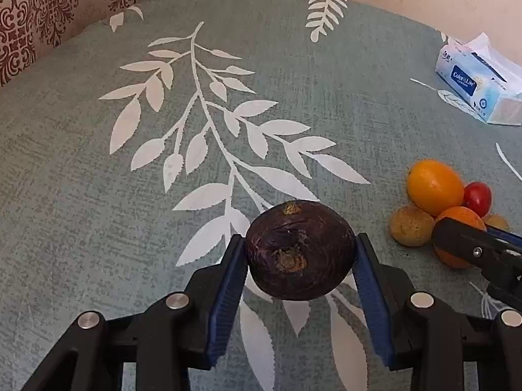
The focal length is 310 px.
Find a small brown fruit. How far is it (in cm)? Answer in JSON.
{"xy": [409, 224], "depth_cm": 17.3}
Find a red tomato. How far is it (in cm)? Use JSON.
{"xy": [477, 192], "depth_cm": 20.3}
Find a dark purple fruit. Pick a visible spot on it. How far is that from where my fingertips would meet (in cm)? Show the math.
Where the fingertips would meet: pixel (298, 243), depth ≈ 13.1 cm
Dark purple fruit: pixel (301, 247), depth ≈ 10.7 cm
Forward = object depth - fingertip depth = 10.7 - 13.1 = -2.4 cm
Right of the fingertips ≈ 0.1 cm
Down from the fingertips ≈ -0.5 cm
Total distance = sqrt(forward^2 + right^2 + down^2) = sqrt((-2.4)^2 + 0.1^2 + (-0.5)^2) = 2.5 cm
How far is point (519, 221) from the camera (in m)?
0.223
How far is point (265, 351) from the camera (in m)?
0.121
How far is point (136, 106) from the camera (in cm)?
20.8
